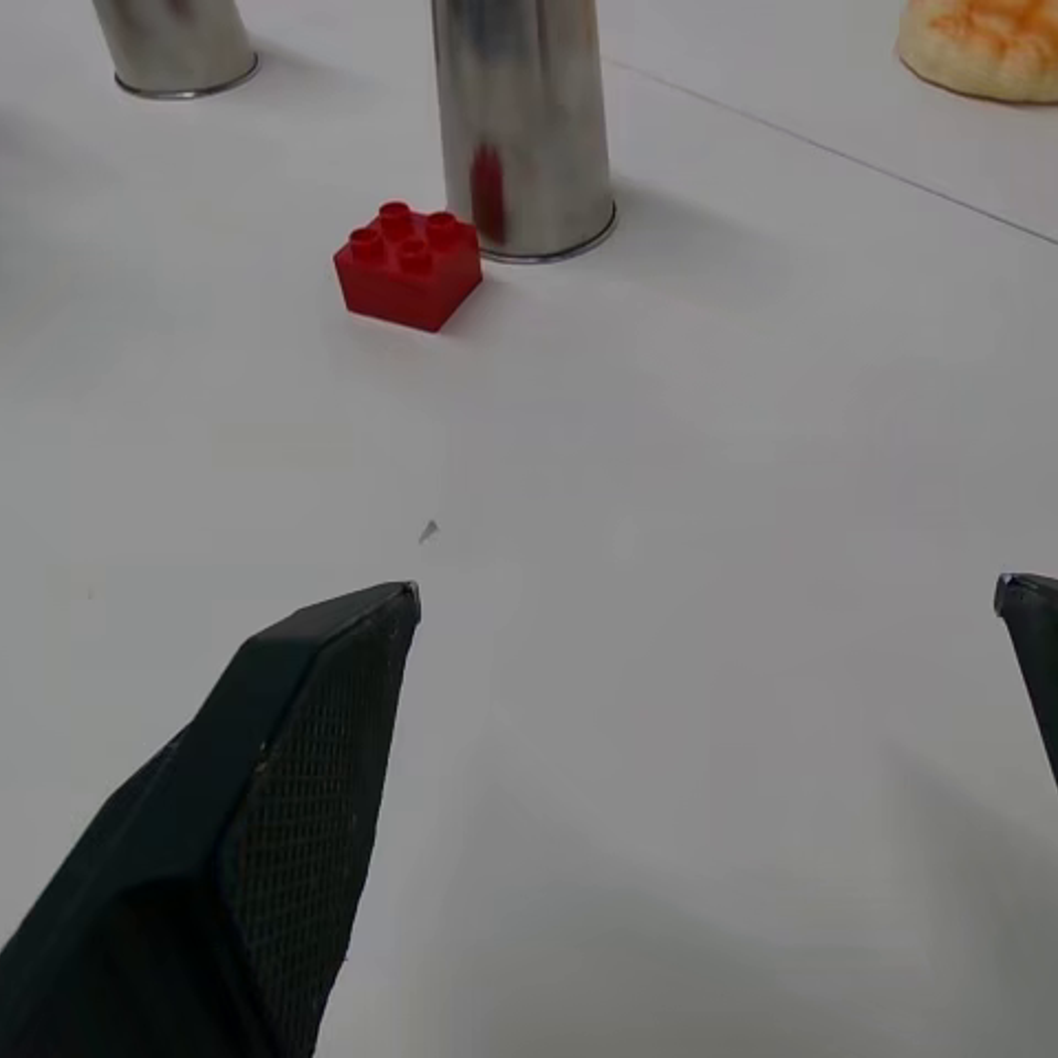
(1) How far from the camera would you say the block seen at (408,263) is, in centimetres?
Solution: 24.4 cm.
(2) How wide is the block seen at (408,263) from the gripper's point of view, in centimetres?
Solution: 4.1 cm.
